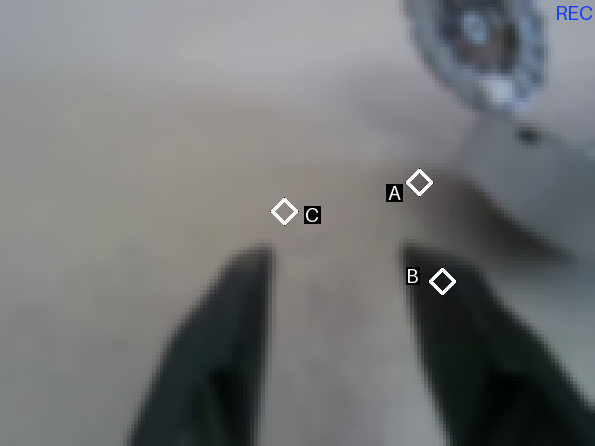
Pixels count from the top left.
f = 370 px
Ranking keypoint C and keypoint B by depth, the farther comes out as keypoint C.
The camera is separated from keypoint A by 18.6cm.
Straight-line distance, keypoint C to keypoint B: 10.3cm.
